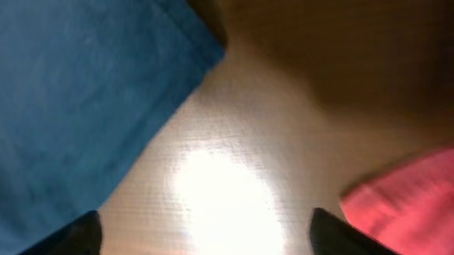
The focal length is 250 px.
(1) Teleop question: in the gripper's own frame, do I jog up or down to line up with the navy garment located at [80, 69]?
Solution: up
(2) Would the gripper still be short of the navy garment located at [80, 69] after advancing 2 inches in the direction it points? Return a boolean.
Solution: true
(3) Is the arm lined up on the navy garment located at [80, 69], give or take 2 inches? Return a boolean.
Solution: false
